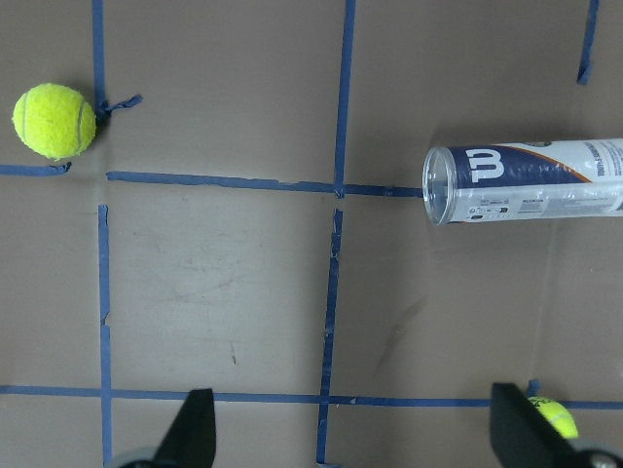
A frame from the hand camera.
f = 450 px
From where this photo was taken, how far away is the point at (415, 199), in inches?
18.7
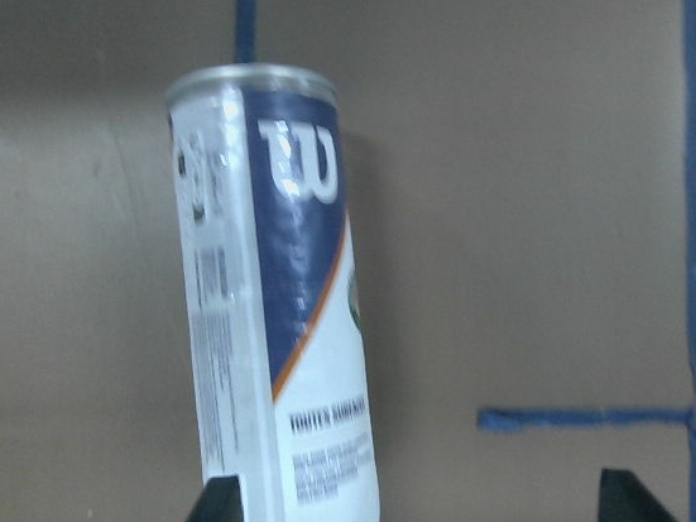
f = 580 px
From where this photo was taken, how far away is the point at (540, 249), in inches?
12.0
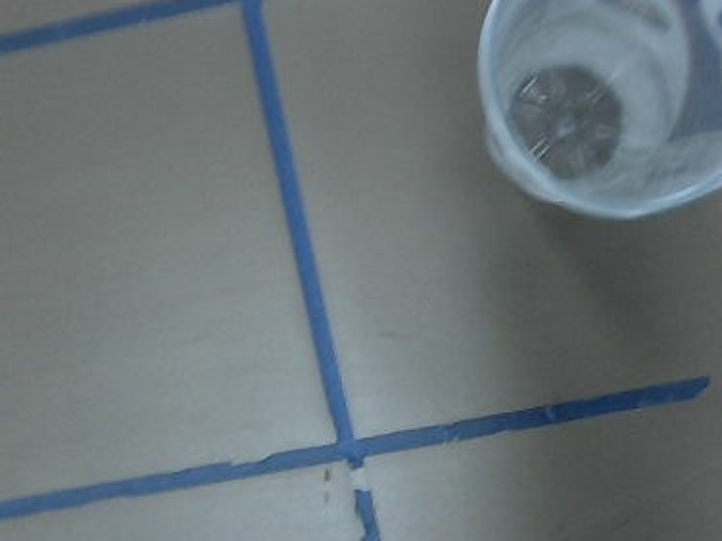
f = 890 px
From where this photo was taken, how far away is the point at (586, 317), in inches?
17.2
